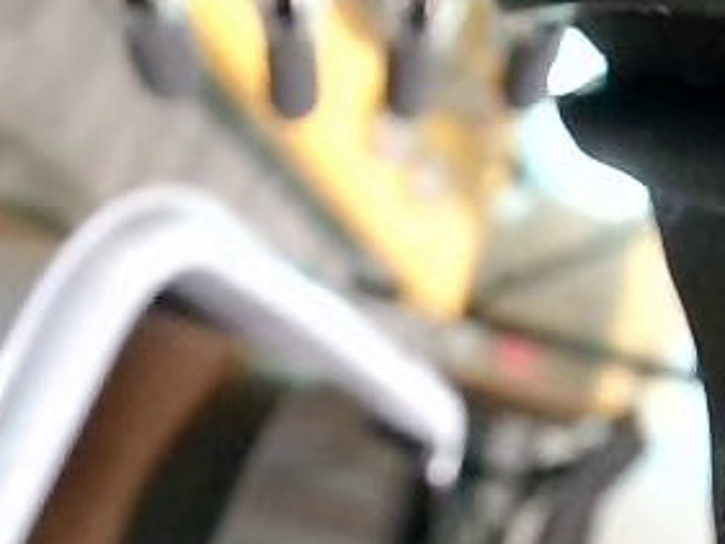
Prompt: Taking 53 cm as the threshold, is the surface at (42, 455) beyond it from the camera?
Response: nope

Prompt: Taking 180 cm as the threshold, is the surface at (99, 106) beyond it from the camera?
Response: nope

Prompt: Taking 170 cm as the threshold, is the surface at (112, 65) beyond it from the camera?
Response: nope

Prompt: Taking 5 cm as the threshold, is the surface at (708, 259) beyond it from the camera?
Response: yep

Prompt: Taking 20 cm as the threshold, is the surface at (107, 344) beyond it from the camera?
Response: yep

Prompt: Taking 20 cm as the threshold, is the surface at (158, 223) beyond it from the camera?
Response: yep

